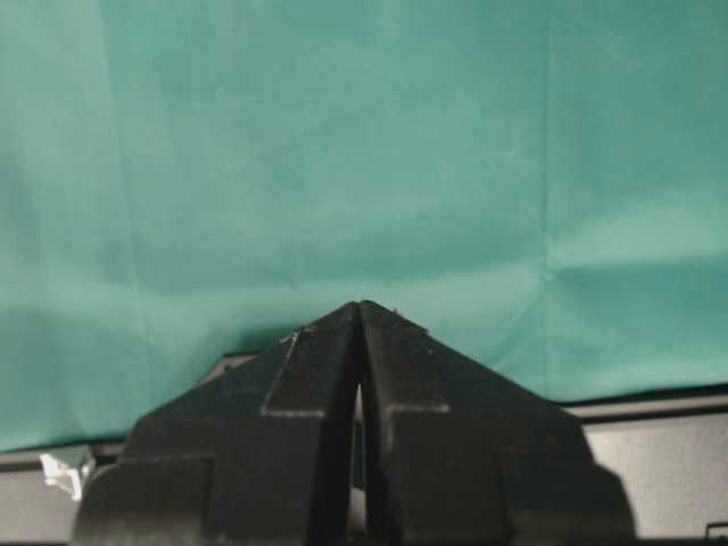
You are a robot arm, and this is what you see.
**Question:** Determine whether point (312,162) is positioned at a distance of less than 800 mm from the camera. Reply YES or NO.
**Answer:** YES.

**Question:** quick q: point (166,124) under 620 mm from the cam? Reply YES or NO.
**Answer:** YES.

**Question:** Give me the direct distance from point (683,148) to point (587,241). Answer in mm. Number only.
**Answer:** 70

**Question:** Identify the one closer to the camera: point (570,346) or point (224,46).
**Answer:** point (224,46)

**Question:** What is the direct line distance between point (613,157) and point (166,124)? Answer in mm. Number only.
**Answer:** 236

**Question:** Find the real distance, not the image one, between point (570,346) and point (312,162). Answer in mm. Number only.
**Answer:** 184

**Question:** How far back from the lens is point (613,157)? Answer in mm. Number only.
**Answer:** 397

